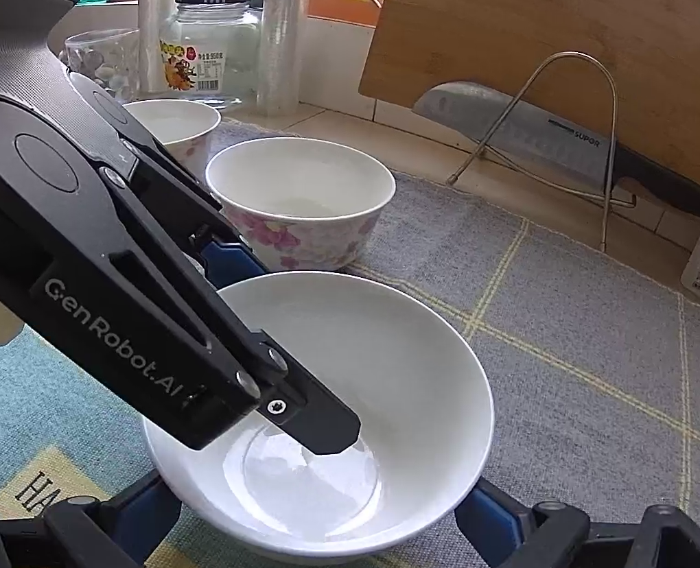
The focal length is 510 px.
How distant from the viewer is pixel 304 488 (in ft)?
0.496

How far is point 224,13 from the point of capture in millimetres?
475

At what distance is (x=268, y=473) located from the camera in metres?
0.154

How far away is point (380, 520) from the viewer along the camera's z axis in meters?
0.137

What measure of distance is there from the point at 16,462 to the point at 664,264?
1.654 feet

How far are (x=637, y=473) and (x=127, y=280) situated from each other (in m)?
0.247

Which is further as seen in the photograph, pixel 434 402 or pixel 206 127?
pixel 206 127

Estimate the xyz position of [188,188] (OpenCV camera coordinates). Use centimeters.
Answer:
(-6.1, -3.8, 18.8)

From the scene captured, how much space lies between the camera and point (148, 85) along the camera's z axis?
56.8 cm

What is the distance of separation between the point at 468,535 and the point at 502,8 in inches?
16.80

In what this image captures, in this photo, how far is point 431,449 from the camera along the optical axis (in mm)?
148

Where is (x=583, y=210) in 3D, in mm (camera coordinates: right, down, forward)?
(227, -78, 460)

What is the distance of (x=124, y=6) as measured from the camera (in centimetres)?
61.7

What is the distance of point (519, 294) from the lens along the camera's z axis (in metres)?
0.323

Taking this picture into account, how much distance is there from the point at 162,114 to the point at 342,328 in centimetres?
30.7

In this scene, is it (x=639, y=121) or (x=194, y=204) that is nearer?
(x=194, y=204)

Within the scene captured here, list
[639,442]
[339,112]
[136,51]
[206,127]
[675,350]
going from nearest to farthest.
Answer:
[639,442] < [675,350] < [206,127] < [136,51] < [339,112]

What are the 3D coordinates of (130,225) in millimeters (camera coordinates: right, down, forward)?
(-49, -14, 108)

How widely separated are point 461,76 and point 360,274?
0.226m

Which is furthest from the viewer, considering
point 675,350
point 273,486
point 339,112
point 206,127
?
point 339,112

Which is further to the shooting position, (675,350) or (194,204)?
(675,350)

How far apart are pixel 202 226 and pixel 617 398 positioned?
0.780 feet

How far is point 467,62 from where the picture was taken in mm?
412
